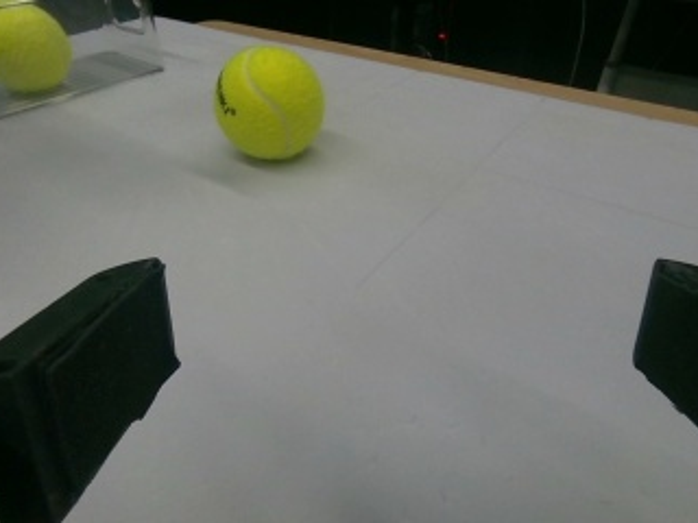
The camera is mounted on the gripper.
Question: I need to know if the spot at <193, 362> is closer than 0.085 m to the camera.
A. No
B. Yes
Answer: A.

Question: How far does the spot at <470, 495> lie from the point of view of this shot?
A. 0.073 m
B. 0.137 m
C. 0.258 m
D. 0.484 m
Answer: B.

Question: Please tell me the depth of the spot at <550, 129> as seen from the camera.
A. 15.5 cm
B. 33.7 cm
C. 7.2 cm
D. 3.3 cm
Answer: B.

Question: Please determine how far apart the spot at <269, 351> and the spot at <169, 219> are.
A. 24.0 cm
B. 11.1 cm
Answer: B.

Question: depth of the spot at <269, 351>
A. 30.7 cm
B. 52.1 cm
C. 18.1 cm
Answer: C.

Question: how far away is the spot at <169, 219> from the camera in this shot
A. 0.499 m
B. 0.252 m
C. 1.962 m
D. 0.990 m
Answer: B.

